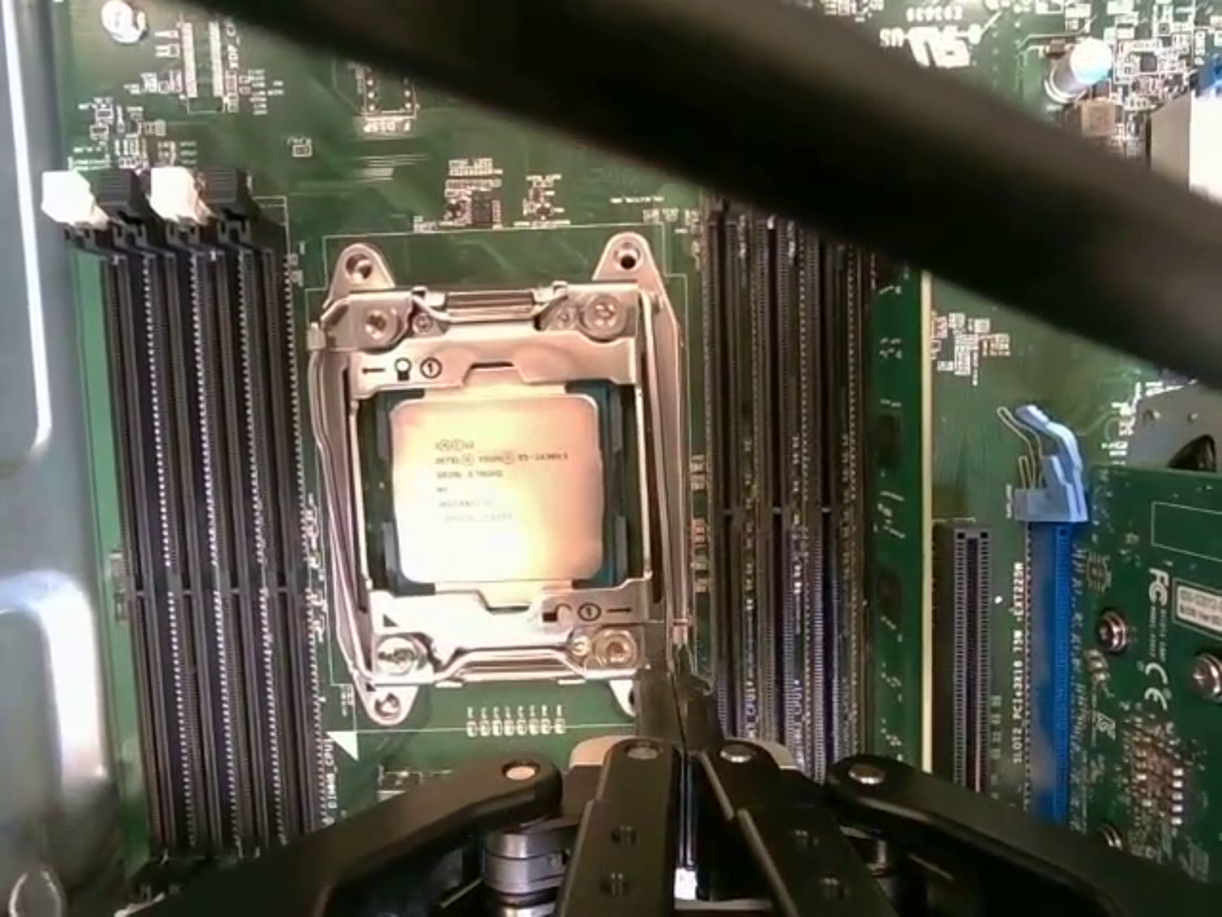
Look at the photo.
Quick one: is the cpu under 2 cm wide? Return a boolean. False
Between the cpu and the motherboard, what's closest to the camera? The motherboard.
